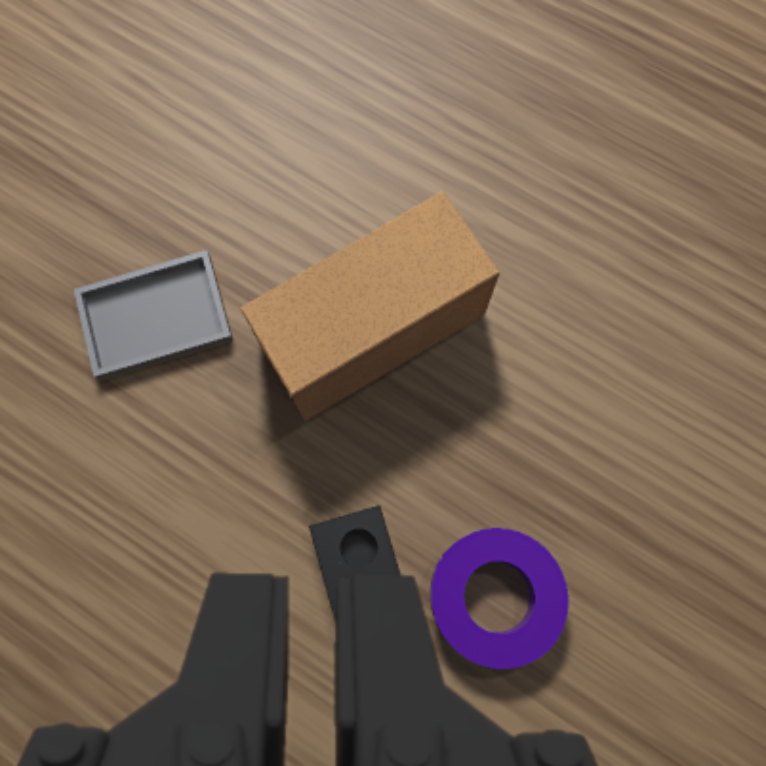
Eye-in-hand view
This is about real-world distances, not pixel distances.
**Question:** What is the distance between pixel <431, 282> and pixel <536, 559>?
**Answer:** 136 mm

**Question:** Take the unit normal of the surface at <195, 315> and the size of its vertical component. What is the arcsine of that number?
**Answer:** 90 degrees

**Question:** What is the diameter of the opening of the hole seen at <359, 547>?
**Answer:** 18 mm

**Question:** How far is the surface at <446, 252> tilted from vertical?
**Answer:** 90 degrees

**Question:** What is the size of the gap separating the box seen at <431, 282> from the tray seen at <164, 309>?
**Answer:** 14 mm

